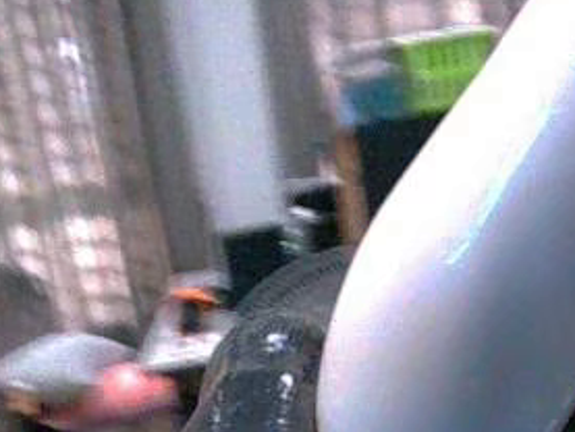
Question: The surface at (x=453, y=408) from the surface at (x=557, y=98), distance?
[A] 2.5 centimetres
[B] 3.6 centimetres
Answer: [A]

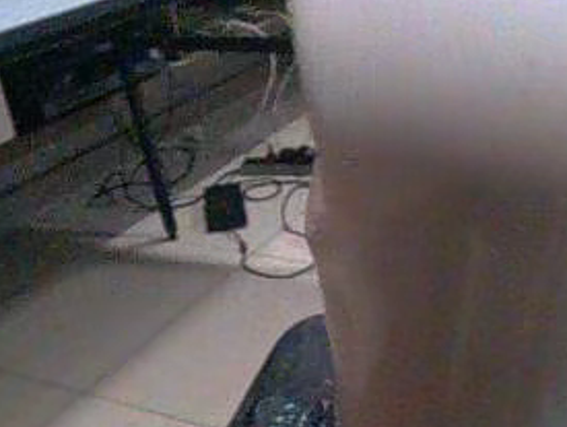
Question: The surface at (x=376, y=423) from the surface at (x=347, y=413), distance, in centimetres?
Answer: 0.3 centimetres

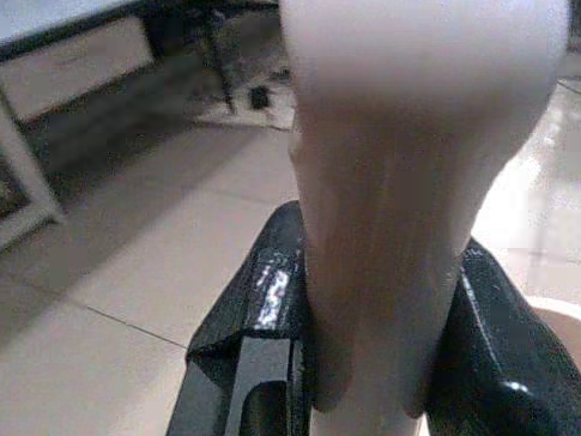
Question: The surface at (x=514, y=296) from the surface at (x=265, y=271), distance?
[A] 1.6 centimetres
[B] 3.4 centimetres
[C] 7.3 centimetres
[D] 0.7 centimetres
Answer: [B]

